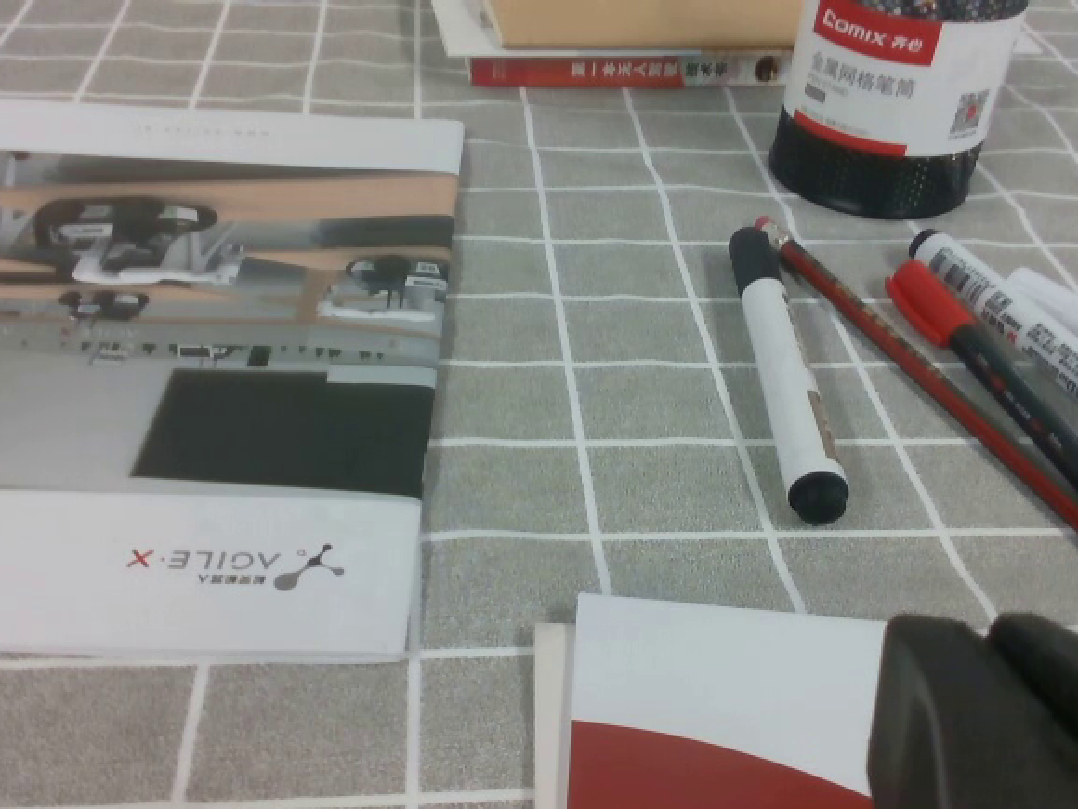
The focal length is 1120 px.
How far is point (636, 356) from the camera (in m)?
0.369
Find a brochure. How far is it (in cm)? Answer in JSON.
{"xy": [199, 372], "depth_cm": 34.4}
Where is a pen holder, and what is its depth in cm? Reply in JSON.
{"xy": [896, 103], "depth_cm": 42.2}
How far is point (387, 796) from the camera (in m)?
0.240
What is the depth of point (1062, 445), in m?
0.331
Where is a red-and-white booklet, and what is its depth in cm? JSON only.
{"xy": [703, 783], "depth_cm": 24.2}
